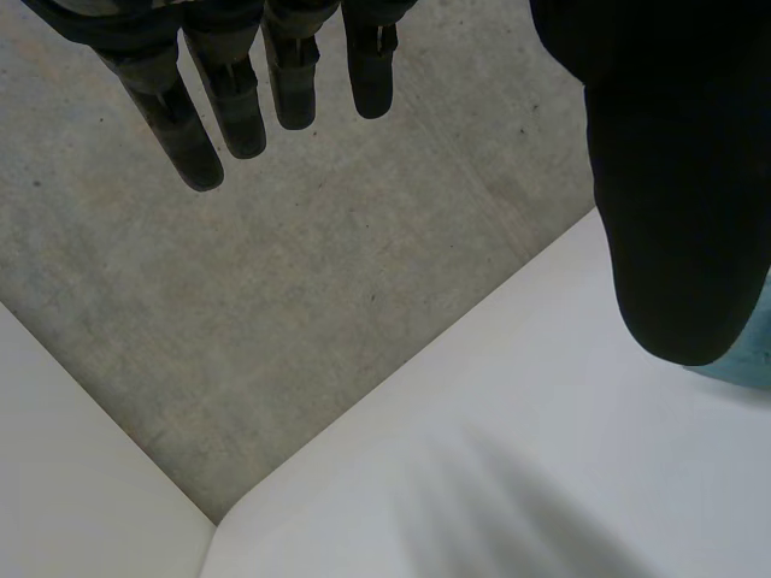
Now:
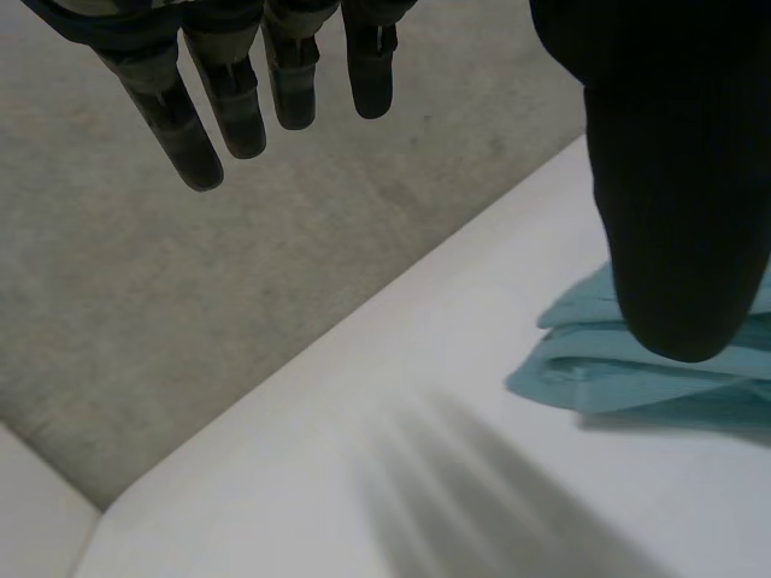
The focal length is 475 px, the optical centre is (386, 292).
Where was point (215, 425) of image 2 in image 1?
[324, 436]
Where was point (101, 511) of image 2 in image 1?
[215, 522]
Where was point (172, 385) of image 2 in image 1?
[281, 395]
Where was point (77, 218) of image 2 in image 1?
[191, 227]
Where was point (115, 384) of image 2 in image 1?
[226, 393]
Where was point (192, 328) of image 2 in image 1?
[299, 335]
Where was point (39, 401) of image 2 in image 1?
[156, 410]
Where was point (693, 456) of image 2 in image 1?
out of view
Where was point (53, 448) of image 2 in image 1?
[169, 457]
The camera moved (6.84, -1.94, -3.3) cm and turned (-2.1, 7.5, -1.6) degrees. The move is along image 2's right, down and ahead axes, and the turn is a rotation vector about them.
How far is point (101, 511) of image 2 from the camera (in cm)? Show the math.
Match in image 1: (215, 522)
Lens distortion: small
With the camera's turn undone = (215, 522) rotated by (2.1, -7.5, 1.6) degrees = (138, 508)
Parallax in x = 138 − 101 = 37 px
Pixels from centre = 138 − 386 = -248 px
Depth = (focal length × move right − pixels from centre × move ahead) / parallax = (475 × 6.84 − (-248) × (-3.3)) / 37 = (3249 − 818.4) / 37 = 2430.6 / 37 = 65.7 cm
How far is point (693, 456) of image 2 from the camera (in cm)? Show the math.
Match in image 1: out of view, so can't triangulate
Estimated depth ≈ 22.4 cm
